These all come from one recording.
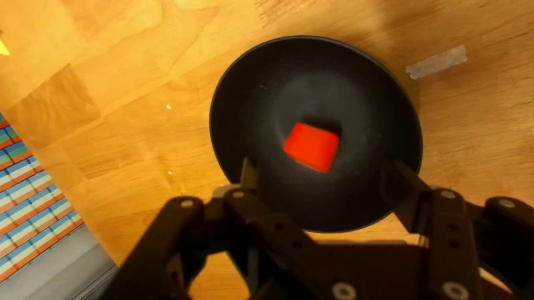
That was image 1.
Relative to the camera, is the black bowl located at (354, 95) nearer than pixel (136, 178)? Yes.
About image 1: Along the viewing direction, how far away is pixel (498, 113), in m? Approx. 0.240 m.
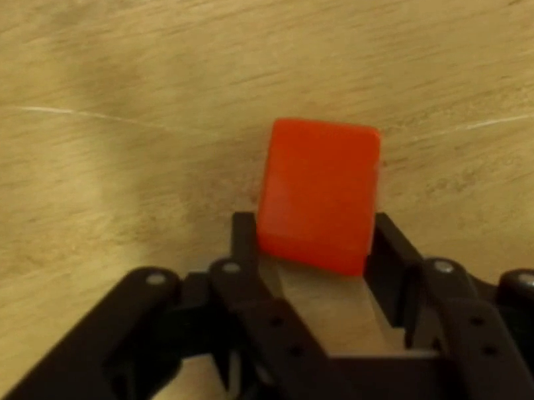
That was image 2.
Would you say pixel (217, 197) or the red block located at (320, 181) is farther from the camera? Pixel (217, 197).
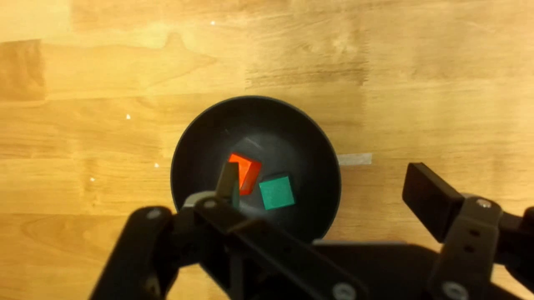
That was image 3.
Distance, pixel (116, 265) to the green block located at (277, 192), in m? Approx. 0.259 m.
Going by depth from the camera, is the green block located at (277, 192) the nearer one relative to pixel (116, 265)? No.
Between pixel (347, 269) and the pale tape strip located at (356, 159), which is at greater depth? The pale tape strip located at (356, 159).
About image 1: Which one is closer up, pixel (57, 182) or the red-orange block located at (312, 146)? The red-orange block located at (312, 146).
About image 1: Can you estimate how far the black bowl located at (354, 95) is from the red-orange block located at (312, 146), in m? Approx. 0.064 m.
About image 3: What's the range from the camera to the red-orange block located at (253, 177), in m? Approx. 0.349 m.
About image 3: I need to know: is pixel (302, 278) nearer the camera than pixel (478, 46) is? Yes.
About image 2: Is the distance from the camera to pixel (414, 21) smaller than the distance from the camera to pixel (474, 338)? No.
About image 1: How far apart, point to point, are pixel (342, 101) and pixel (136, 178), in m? Approx. 0.323 m.
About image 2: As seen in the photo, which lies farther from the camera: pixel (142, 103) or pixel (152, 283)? Pixel (142, 103).
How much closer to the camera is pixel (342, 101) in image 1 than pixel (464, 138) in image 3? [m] 0.044 m.
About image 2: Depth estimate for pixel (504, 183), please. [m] Approx. 0.175 m.
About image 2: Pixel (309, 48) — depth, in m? Approx. 0.162 m.
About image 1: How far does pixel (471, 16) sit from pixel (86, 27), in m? Approx. 0.382 m.
